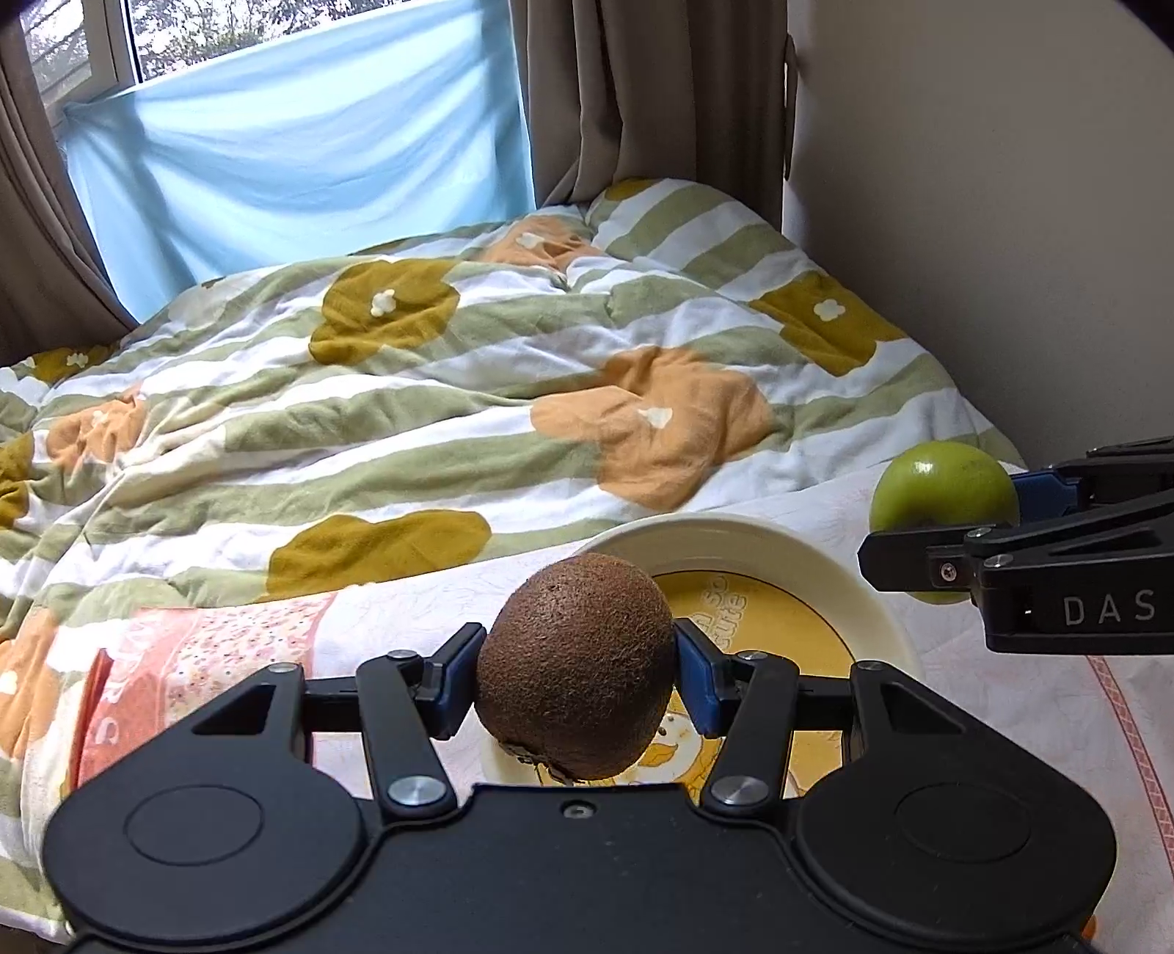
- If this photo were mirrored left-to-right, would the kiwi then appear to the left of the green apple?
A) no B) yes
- A
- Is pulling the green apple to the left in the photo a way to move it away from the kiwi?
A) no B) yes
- A
